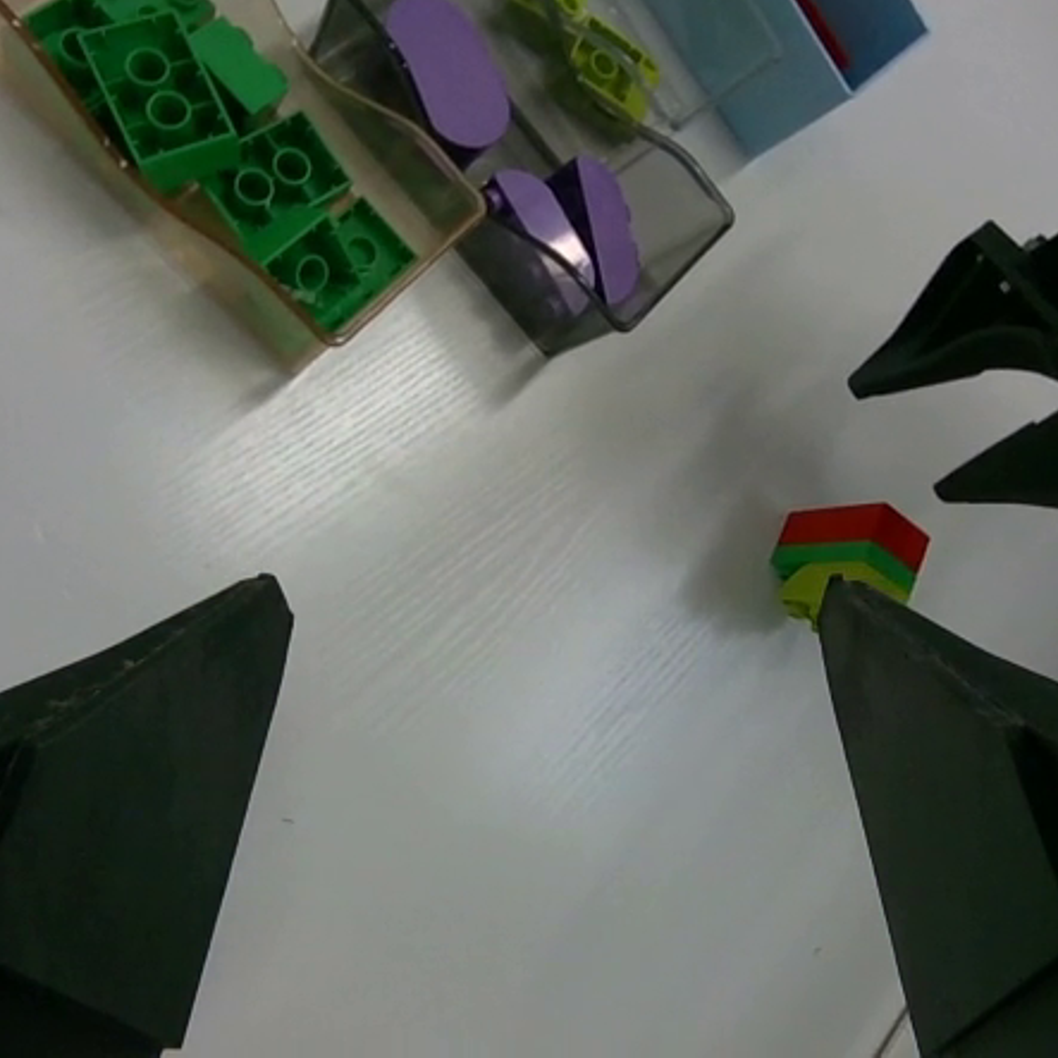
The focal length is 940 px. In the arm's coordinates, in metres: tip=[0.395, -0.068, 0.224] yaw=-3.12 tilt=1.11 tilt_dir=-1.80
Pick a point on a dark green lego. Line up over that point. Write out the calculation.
Dark green lego: pixel (170, 120)
Going straight down, the gripper lands at: (305, 632)
Gap right in the image ≈ -0.058 m
Gap up in the image ≈ 0.164 m
Image right, in the arm's axes = (cos(yaw), sin(yaw)) = (cos(-3.12), sin(-3.12)) = (-1.000, -0.022)
Image up, in the arm's axes = (-sin(yaw), cos(yaw)) = (0.022, -1.000)
Move = gap right · image right + gap up · image up = -0.058 · (-1.000, -0.022) + 0.164 · (0.022, -1.000) = (0.062, -0.163) m
New position = tip + move = (0.395, -0.068) + (0.062, -0.163) = (0.457, -0.231) m
Distance to move = √(0.062² + (-0.163)²) = 0.174 m
Lined up already (within 0.02 m)? 0.174 ≥ 0.02, so no
